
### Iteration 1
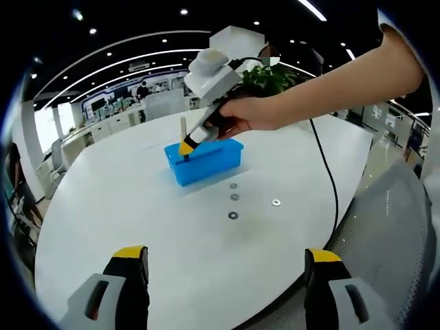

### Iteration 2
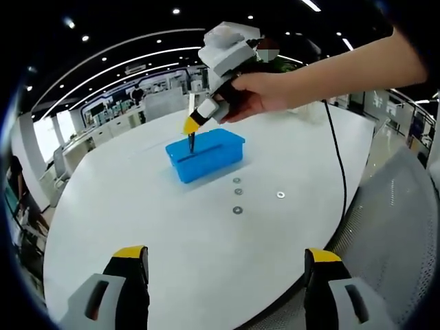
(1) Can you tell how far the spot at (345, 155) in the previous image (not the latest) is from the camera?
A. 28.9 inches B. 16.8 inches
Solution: B. 16.8 inches
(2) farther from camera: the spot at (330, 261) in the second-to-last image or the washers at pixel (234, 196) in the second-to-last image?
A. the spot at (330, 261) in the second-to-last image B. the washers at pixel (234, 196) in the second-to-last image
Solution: B. the washers at pixel (234, 196) in the second-to-last image
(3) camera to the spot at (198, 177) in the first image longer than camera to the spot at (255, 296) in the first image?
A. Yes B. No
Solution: A. Yes
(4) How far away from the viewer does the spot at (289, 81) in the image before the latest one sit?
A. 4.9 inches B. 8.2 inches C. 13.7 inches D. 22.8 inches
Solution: D. 22.8 inches
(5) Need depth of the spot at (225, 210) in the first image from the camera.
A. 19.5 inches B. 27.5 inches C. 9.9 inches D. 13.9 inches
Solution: C. 9.9 inches
